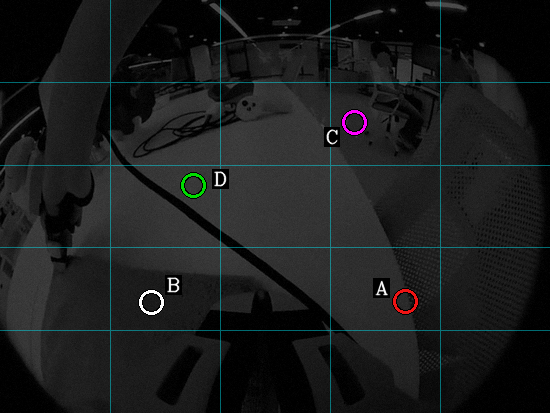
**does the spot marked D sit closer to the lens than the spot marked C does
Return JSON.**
{"answer": true}

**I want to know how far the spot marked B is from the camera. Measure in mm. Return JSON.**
{"answer_mm": 117}

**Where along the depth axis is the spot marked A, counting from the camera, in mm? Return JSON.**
{"answer_mm": 102}

